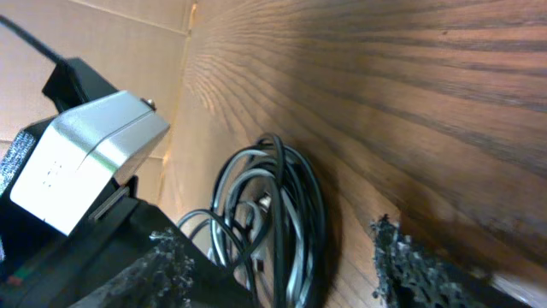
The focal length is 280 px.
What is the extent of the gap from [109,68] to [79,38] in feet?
0.307

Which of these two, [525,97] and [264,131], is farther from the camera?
[264,131]

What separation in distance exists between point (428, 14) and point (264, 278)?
16.2cm

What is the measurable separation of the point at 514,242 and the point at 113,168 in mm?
108

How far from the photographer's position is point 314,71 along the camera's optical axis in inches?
6.16

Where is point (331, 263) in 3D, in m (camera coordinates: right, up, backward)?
(0.027, -0.049, -0.123)

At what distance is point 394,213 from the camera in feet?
0.317

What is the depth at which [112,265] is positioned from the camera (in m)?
0.120

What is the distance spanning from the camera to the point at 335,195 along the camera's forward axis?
0.127 metres

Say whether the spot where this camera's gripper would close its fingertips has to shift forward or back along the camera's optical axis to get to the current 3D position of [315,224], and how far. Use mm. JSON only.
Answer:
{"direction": "forward", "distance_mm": 34}

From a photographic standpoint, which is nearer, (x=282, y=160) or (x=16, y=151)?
(x=16, y=151)

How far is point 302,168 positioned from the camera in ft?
0.463

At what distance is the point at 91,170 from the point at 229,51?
28.7cm

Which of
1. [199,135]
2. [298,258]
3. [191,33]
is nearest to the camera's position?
[298,258]

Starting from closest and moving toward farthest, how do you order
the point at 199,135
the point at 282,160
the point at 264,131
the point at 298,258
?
the point at 298,258, the point at 282,160, the point at 264,131, the point at 199,135

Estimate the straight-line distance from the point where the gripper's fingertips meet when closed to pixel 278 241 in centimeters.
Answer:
2.8

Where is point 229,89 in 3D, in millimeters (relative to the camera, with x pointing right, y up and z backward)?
(-47, 72, -316)

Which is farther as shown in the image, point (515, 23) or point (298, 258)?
point (298, 258)

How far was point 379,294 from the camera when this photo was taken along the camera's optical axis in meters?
0.081

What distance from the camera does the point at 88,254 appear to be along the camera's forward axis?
0.117 m

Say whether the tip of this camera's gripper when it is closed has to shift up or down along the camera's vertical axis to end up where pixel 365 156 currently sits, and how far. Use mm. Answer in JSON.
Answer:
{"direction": "up", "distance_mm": 33}

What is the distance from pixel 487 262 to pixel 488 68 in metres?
0.052

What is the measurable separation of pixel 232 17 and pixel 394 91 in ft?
0.993

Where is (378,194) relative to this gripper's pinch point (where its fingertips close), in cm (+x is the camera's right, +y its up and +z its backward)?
(4.1, 1.9, -0.9)

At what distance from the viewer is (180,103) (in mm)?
757

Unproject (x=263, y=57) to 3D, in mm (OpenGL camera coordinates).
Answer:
(-6, 80, -233)

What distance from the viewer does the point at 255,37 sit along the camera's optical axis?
262 mm
